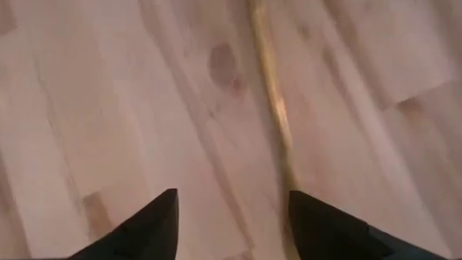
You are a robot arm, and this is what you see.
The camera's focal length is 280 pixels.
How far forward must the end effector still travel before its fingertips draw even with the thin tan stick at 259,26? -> 8.4 cm.
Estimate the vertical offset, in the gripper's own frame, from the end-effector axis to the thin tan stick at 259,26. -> Up 6.7 cm.
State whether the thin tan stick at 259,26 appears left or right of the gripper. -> Right.
